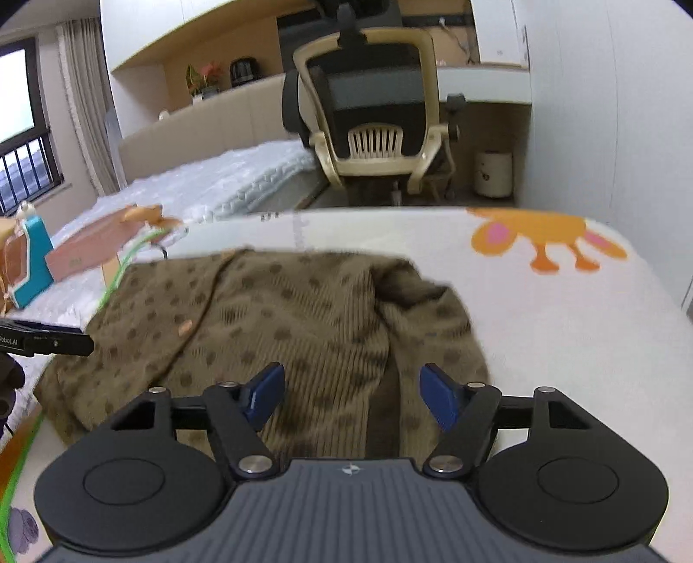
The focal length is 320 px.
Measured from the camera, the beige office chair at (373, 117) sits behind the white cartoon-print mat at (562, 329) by 783 mm.
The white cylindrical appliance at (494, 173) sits 1598 mm from the camera.
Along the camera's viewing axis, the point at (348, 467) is 53 mm out.
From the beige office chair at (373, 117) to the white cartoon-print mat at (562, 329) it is 1011 mm.
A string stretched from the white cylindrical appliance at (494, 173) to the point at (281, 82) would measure 1212 mm.
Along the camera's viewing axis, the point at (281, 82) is 1202 mm out.
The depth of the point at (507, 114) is 1434 mm.
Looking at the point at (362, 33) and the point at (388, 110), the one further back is the point at (388, 110).
